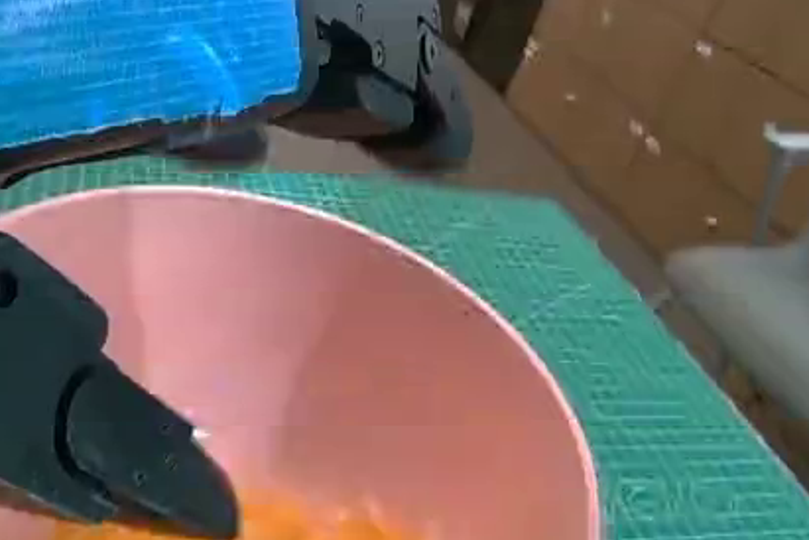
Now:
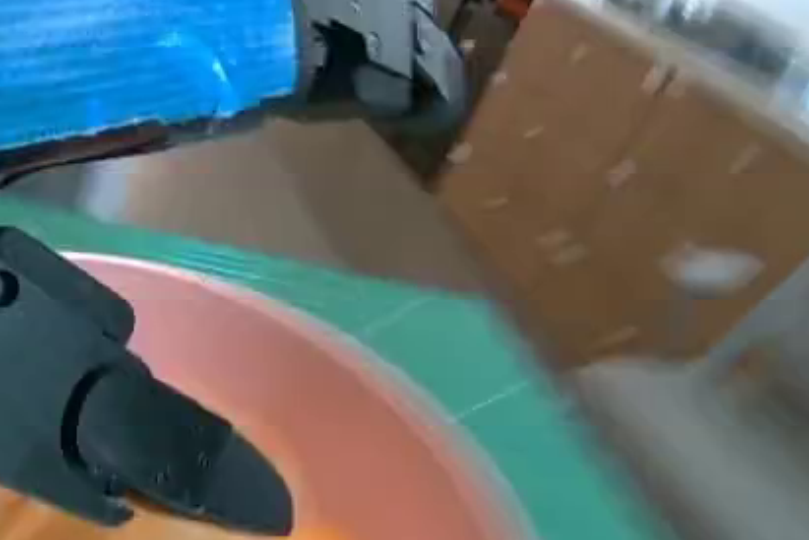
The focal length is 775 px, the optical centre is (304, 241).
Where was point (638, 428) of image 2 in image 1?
[735, 313]
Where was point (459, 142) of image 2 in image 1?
[531, 37]
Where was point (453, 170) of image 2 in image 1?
[523, 67]
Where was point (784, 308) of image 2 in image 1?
out of view
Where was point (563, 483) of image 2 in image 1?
[646, 373]
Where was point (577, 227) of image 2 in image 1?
[660, 113]
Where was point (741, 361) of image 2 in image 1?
out of view
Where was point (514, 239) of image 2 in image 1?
[594, 133]
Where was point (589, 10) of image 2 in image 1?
out of view
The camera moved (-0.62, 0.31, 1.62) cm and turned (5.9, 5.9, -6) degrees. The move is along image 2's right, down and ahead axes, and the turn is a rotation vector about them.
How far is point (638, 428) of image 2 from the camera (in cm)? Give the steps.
In image 1: (735, 313)
Lens distortion: small
Without the rotation = (735, 313) rotated by (-5.9, -5.9, 6) degrees = (629, 428)
Disparity in x = 629 - 638 = -9 px, too small to triangulate
Depth by eye ≈ 110.5 cm
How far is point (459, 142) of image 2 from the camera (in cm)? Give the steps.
In image 1: (531, 37)
Lens distortion: small
Without the rotation = (531, 37) rotated by (-5.9, -5.9, 6) degrees = (458, 144)
Disparity in y = 144 - 142 = 2 px, too small to triangulate
Depth by eye ≈ 247.5 cm
